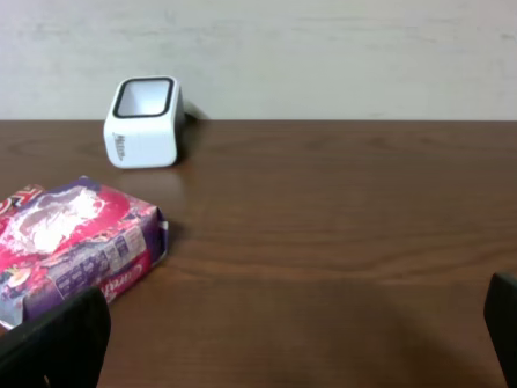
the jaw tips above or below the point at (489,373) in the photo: above
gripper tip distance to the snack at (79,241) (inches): 9.6
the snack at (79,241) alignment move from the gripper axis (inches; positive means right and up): (-6.2, -3.5)
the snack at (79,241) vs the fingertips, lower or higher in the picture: higher
